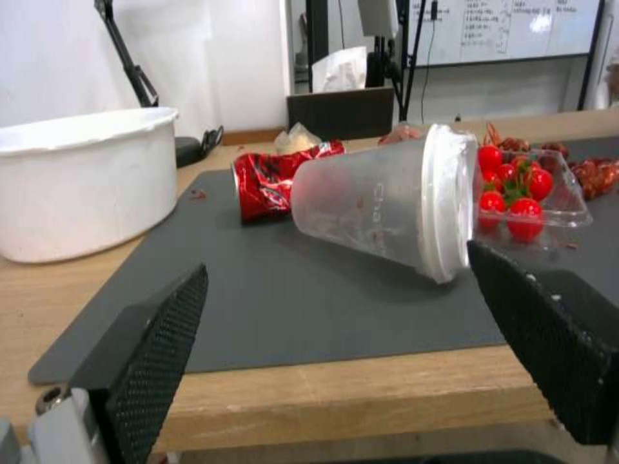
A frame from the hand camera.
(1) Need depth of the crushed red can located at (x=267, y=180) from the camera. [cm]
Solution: 33.1
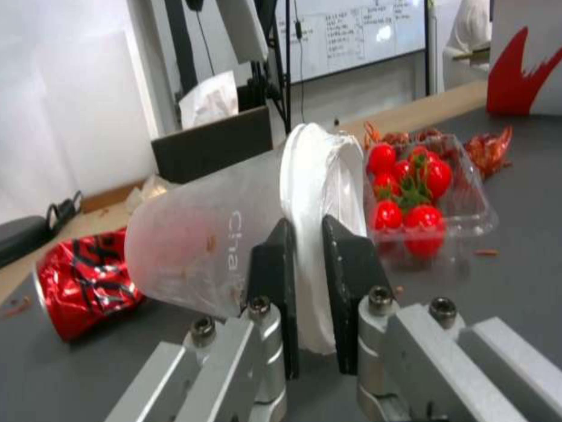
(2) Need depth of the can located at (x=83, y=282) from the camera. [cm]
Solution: 20.8
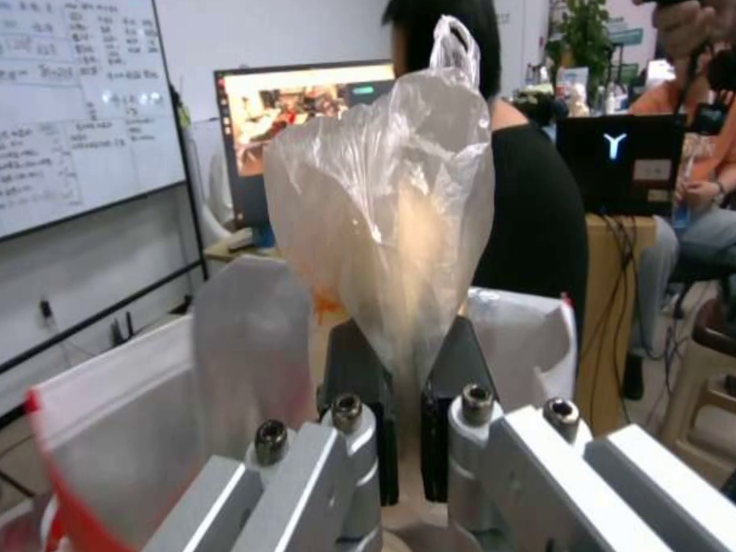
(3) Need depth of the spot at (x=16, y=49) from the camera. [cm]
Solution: 172.3
